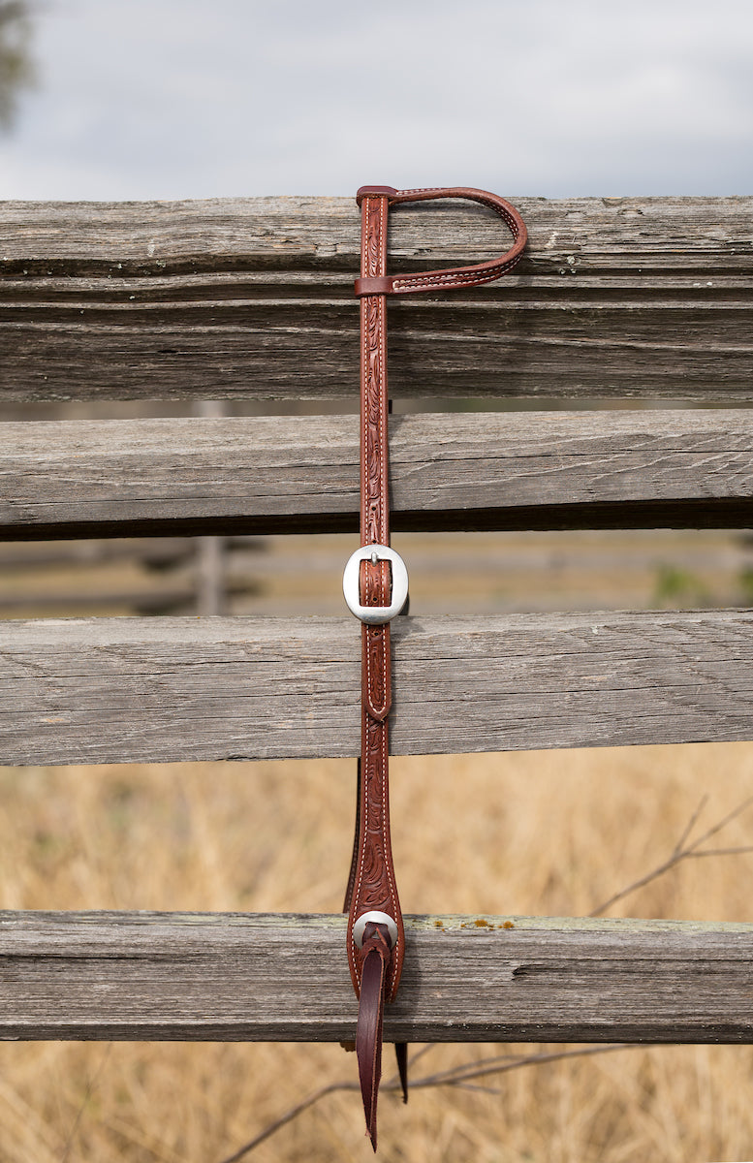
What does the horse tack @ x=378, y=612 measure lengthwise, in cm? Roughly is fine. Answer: 61 cm
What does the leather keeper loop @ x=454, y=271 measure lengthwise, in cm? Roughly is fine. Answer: 12 cm
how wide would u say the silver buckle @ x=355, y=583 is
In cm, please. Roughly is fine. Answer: 4 cm
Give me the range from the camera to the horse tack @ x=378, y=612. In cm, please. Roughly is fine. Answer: 80 cm
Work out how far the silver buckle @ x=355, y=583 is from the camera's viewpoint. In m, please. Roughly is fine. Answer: 0.80 m
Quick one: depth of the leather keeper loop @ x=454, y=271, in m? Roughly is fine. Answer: 0.82 m
